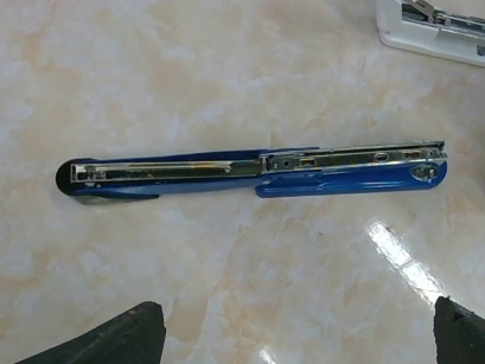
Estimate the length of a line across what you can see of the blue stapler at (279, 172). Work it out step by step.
Physical size ≈ 28.8 cm
Opposite edges: (57, 183), (446, 165)
Size in pixels = √((446 - 57)² + (183 - 165)²) = 389 px
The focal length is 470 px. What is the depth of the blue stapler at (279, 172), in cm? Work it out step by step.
Distance = focal length · physical size / size in pixels = 470 · 28.8 / 389 = 34.8 cm
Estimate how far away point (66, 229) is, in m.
0.335
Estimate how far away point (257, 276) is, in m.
0.343
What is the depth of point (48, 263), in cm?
32.9
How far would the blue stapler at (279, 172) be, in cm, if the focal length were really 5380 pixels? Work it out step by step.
Distance = focal length · physical size / size in pixels = 5380 · 28.8 / 389 = 398.3 cm
